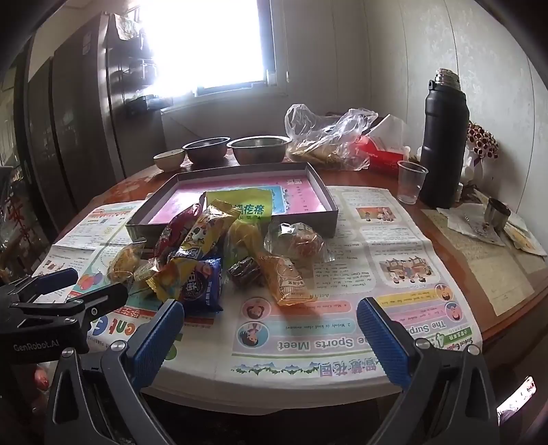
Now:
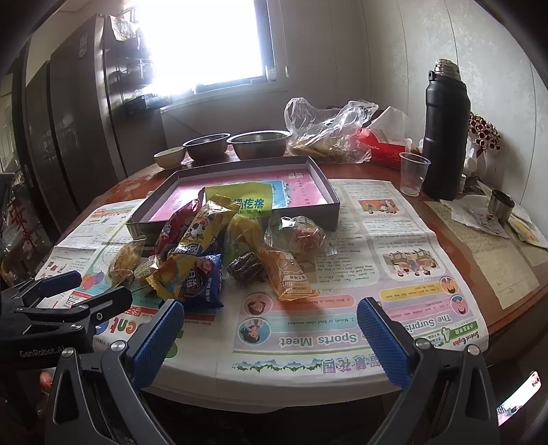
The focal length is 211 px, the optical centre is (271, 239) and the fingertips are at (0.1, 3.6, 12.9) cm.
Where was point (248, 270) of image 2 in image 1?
[248, 275]
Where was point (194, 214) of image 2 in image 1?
[194, 219]
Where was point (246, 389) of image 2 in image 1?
[245, 391]
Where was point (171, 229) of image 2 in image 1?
[171, 232]
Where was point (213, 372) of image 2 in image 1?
[212, 375]
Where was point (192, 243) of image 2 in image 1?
[193, 248]
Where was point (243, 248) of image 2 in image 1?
[242, 253]
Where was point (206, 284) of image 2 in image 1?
[206, 288]
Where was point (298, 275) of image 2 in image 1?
[297, 280]
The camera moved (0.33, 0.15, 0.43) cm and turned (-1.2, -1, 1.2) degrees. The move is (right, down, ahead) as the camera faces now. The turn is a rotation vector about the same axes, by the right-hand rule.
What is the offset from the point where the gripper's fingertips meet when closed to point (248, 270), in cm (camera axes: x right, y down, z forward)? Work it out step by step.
Same point in image 1: (248, 275)
Lens distortion: small
Corrected for the turn = (248, 275) rotated by (1.2, 1, -1.2) degrees = (252, 271)
Shift in x = 252 - 248 = 4 px, too small to triangulate
Depth by eye ≈ 19.8 cm
Right of the camera = (x - centre x) * depth / focal length = (248 - 271) * 19.8 / 211 = -2.2 cm
Down from the camera = (y - centre y) * depth / focal length = (270 - 239) * 19.8 / 211 = 2.9 cm
Offset = (right, down, depth) - fingertips = (-2.2, 2.9, 19.8) - (0.1, 3.6, 12.9) = (-2.3, -0.7, 6.9) cm
Would closing now pinch that exact spot? no
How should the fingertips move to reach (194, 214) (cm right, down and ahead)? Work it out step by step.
Same point in image 1: (194, 219)
Lens distortion: small
Corrected for the turn = (194, 219) rotated by (1.2, 1, -1.2) degrees = (198, 216)
Shift in x = 198 - 194 = 4 px, too small to triangulate
Depth by eye ≈ 21.5 cm
Right of the camera ≈ -8.4 cm
Down from the camera ≈ -2.7 cm
Offset = (right, down, depth) - fingertips = (-8.4, -2.7, 21.5) - (0.1, 3.6, 12.9) = (-8.5, -6.3, 8.6) cm
Would closing now pinch that exact spot? no
